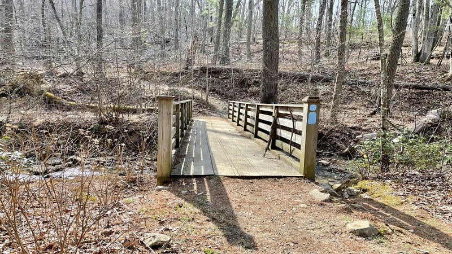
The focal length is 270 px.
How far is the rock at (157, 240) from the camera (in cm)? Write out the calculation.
Edge pixels: (140, 239), (170, 239)
Physical span ~ 26.0 cm
Apparent span = 170 - 140 = 30 px
Distance from the camera = focal length * physical span / apparent span = 270 * 26.0 / 30 = 234.0 cm
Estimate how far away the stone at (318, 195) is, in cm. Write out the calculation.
Edge pixels: (309, 192), (330, 200)
Physical span ~ 29.1 cm
Apparent span = sqrt((330 - 309)**2 + (200 - 192)**2) = 22 px
Distance from the camera = focal length * physical span / apparent span = 270 * 29.1 / 22 = 357.1 cm
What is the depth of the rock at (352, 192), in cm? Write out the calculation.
Edge pixels: (345, 191), (361, 191)
Physical span ~ 26.0 cm
Apparent span = 361 - 345 = 16 px
Distance from the camera = focal length * physical span / apparent span = 270 * 26.0 / 16 = 438.8 cm
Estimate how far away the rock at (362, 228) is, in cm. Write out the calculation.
Edge pixels: (346, 228), (378, 230)
Physical span ~ 31.6 cm
Apparent span = sqrt((378 - 346)**2 + (230 - 228)**2) = 32 px
Distance from the camera = focal length * physical span / apparent span = 270 * 31.6 / 32 = 266.6 cm
